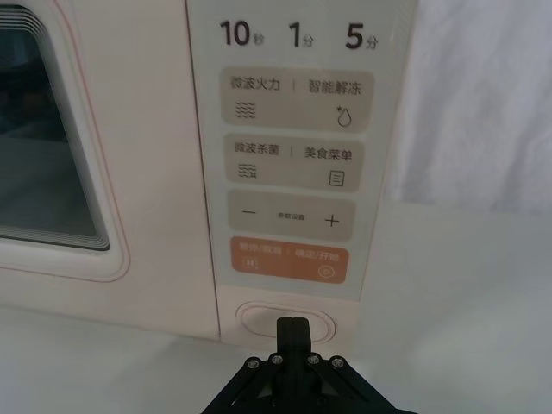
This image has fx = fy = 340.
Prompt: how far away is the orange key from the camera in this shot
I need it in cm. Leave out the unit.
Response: 16.9

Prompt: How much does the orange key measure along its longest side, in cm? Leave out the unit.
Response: 5.8

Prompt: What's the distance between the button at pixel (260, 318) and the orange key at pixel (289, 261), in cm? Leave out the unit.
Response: 4.8

